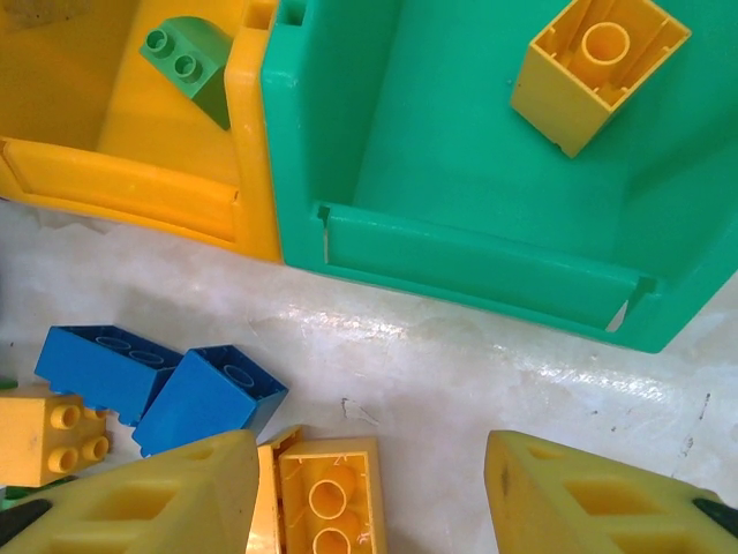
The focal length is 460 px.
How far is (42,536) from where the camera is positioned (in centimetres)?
5.6

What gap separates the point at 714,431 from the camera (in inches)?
6.13

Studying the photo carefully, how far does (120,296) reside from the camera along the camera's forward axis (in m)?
0.20

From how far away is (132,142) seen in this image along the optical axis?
0.20 metres

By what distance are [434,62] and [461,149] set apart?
38 mm

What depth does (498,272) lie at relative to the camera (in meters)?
0.13

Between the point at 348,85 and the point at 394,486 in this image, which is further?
the point at 394,486

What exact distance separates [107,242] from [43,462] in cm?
9.2

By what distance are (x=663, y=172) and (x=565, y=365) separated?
7.2 centimetres

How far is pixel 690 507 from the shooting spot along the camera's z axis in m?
0.06

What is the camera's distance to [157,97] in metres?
0.20

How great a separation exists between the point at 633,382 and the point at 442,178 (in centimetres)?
10.2

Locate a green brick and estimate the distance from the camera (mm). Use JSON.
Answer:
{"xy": [189, 55], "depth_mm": 163}

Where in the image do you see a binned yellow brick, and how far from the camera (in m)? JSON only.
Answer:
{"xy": [601, 65], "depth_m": 0.129}

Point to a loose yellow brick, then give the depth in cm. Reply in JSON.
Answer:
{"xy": [328, 502], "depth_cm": 15.5}

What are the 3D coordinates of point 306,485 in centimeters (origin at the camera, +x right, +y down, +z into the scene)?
(-2.2, 7.2, 15.9)

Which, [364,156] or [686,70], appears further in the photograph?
[364,156]

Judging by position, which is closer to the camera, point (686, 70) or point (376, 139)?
point (686, 70)

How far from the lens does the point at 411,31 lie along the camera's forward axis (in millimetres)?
182

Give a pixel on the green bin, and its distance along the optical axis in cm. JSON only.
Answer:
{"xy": [462, 254], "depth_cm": 13.3}

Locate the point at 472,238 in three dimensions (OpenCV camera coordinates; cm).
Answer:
(3.0, -1.3, 13.1)
